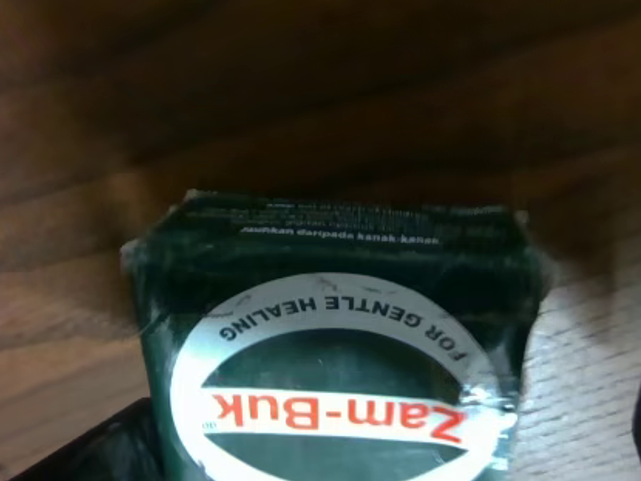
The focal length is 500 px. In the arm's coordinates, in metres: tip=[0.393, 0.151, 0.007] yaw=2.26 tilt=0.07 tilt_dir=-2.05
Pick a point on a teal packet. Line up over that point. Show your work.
Teal packet: pixel (337, 314)
Where the gripper would land: (388, 435)
Error right in the picture ≈ -0.007 m
Error up in the picture ≈ 0.029 m
Picture right, in the arm's axes = (cos(yaw), sin(yaw)) = (cos(2.26), sin(2.26)) = (-0.636, 0.772)
Picture up, in the arm's axes = (-sin(yaw), cos(yaw)) = (-0.772, -0.636)
Move = error right × picture right + error up × picture up = -0.007 × (-0.636, 0.772) + 0.029 × (-0.772, -0.636) = (-0.018, -0.024) m
New position = tip + move = (0.393, 0.151) + (-0.018, -0.024) = (0.375, 0.127) m
Length of the move = √((-0.018)² + (-0.024)²) = 0.030 m
Lined up before moving (within 0.02 m)? 0.030 ≥ 0.02, so no
